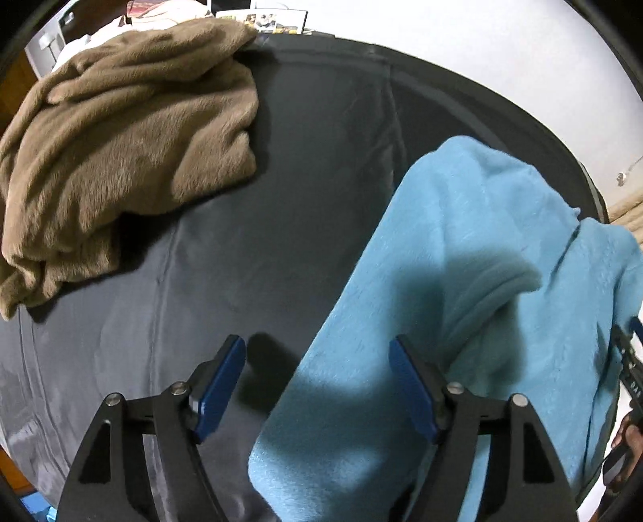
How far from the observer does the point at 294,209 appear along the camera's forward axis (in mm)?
171

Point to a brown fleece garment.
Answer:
(120, 113)

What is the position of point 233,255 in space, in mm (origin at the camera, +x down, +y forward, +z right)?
(-13, 156, -56)

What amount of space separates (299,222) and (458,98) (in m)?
0.30

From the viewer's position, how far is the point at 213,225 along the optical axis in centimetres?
15.9

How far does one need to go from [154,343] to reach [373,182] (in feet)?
0.65

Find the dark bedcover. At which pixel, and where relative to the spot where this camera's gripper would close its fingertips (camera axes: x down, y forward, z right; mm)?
(281, 181), offset (-105, 45, -28)

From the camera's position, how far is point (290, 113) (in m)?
0.20

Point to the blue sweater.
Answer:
[462, 281]

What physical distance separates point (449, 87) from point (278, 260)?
1.157ft

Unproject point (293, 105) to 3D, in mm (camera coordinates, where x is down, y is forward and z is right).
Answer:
(-165, 199, -24)

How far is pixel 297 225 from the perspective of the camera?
0.17 m

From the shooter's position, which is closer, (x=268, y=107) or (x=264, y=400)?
(x=264, y=400)

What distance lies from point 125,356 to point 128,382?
1.9 cm

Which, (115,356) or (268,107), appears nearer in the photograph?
(115,356)

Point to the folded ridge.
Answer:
(498, 289)

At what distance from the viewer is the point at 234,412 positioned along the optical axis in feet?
0.42

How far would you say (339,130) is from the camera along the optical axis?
0.638ft

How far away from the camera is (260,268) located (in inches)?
6.17

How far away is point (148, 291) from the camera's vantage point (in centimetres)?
14.2

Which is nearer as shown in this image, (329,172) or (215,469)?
(215,469)
